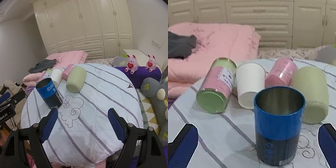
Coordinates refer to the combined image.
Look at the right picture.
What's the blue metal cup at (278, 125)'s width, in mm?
60 mm
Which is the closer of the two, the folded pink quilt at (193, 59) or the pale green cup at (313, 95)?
the pale green cup
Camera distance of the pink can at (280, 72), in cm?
37.9 cm
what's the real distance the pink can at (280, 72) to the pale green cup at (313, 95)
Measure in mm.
101 mm
